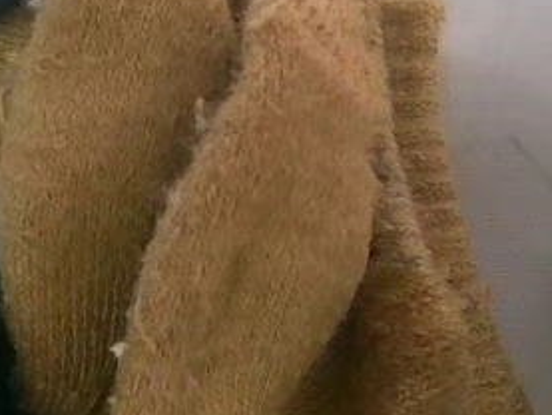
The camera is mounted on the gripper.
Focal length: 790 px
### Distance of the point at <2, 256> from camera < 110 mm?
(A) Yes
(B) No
(A)

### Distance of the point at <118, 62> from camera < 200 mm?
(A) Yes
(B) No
(A)

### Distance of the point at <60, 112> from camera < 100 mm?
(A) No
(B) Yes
(B)

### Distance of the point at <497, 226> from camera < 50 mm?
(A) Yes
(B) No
(B)

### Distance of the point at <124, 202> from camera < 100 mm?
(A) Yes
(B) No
(A)

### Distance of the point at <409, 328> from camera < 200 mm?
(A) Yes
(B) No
(A)

